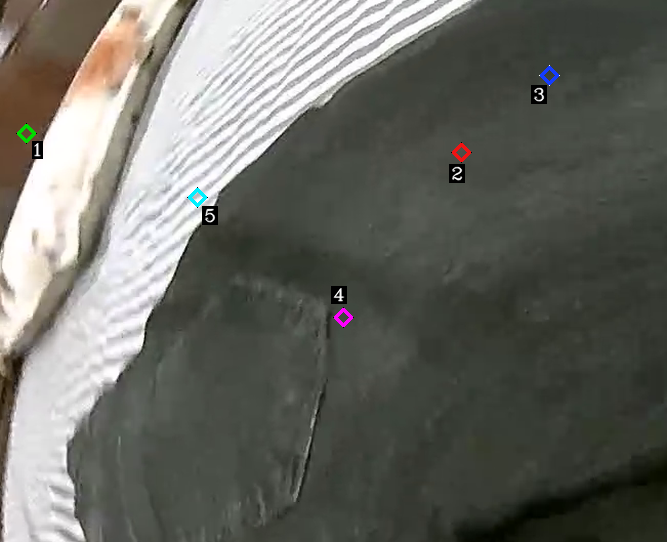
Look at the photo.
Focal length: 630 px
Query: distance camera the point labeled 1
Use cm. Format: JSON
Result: {"result_cm": 116}
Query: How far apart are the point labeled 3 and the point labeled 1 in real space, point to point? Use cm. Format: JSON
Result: {"result_cm": 123}
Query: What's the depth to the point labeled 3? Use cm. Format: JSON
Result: {"result_cm": 18}
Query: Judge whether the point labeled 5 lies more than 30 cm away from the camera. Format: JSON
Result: {"result": true}
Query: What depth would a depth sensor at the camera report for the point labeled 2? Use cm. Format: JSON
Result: {"result_cm": 19}
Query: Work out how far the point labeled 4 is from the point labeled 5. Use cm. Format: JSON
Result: {"result_cm": 25}
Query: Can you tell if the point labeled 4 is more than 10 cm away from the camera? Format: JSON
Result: {"result": true}
